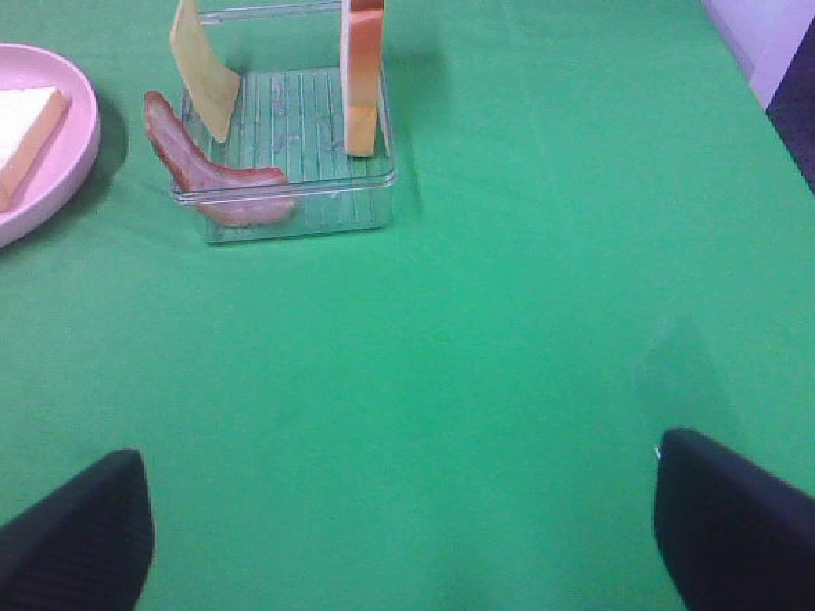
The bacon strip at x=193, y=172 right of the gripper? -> no
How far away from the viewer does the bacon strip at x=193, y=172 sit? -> Estimated at 41.8 cm.
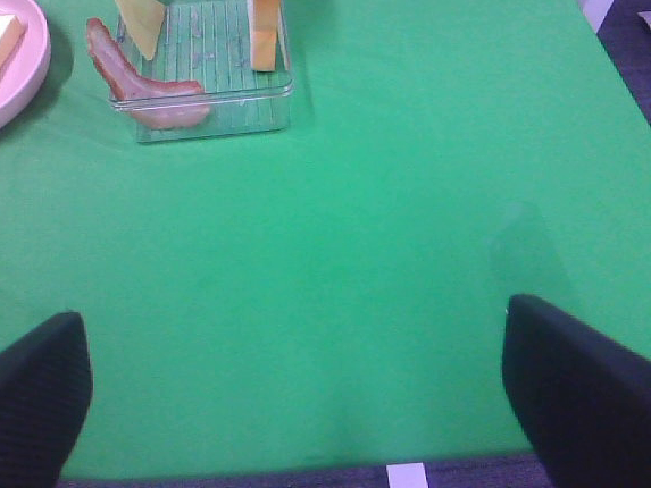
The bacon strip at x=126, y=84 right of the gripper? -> no
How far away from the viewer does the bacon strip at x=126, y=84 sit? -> Estimated at 41.9 cm.
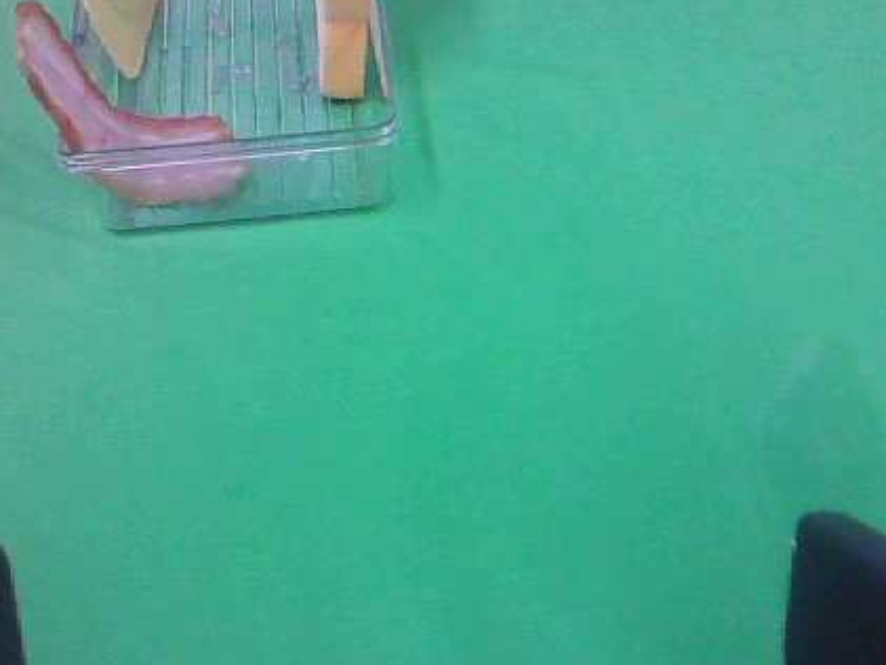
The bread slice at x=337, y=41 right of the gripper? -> no
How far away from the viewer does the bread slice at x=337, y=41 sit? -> Estimated at 45.3 cm.
